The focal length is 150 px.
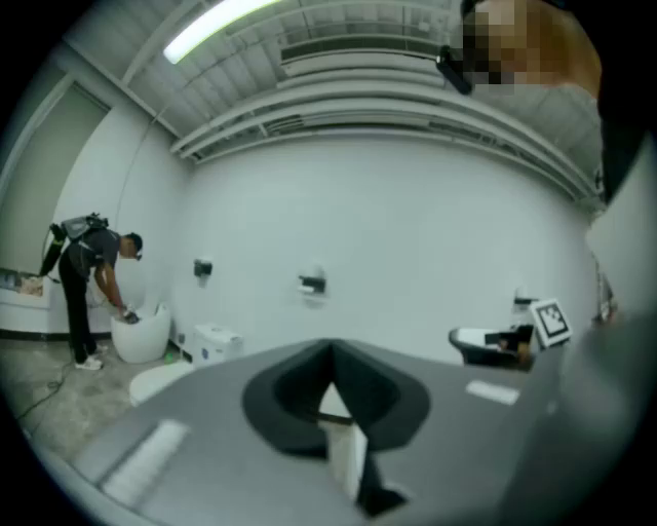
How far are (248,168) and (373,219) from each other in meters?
1.43

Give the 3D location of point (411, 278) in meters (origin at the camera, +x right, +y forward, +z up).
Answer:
(0.552, 0.984, -0.115)

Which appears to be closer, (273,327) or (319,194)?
(273,327)

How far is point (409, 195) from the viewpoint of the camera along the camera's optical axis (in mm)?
1092

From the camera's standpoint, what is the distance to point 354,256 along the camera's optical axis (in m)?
1.07

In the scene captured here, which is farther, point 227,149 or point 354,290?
point 227,149

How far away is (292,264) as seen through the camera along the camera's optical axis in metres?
1.14

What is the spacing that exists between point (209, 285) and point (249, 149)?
5.266 feet

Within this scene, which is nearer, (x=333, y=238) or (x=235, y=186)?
(x=333, y=238)

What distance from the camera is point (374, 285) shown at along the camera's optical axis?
3.337 ft

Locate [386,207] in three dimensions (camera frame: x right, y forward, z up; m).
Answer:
(0.428, 1.104, 0.419)

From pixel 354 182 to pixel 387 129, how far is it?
655 mm

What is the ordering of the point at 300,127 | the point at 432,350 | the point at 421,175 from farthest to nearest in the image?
the point at 300,127 > the point at 421,175 > the point at 432,350

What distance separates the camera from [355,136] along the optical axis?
50.58 inches

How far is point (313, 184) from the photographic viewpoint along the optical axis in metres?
1.24

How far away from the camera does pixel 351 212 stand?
1.14 m

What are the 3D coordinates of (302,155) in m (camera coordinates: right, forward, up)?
(-0.273, 1.332, 1.044)

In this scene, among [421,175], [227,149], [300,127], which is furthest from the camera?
[227,149]

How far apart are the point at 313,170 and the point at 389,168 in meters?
0.67

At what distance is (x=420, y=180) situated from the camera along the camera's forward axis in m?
1.10

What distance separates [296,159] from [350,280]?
1.26m

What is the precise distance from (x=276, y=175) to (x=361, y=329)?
1519 millimetres

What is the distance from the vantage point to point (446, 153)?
1108 mm
